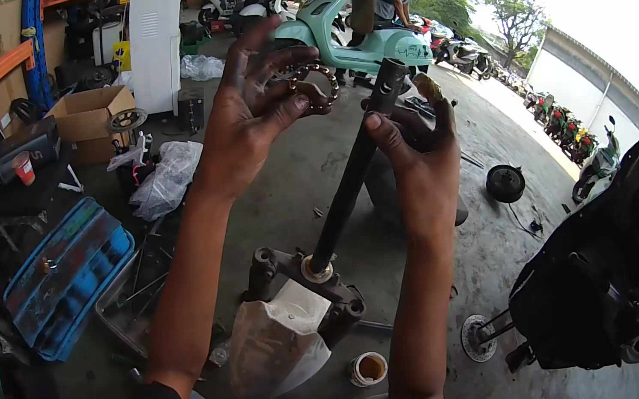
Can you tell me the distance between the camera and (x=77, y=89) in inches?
53.47

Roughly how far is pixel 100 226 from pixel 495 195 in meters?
2.287

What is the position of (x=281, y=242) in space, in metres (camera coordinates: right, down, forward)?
(-0.147, 0.169, 1.025)

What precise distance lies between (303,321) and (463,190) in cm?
154.0

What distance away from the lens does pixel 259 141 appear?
0.196 m

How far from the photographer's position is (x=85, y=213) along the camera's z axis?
0.622 meters

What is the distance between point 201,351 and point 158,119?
1099 millimetres

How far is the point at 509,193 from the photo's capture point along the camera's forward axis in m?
1.528

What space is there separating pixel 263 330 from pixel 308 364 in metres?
0.120

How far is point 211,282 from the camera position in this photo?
0.860 feet

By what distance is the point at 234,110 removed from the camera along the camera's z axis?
195 millimetres

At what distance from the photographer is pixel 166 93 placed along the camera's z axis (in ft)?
4.147

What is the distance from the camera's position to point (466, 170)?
6.116 ft

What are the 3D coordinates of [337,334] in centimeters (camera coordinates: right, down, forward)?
(3.7, 25.7, 45.7)

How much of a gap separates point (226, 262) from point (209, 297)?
705mm

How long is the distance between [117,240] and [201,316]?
0.649m

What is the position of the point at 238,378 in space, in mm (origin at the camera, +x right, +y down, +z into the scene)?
(-180, 409, 481)

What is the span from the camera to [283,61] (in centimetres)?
22.4
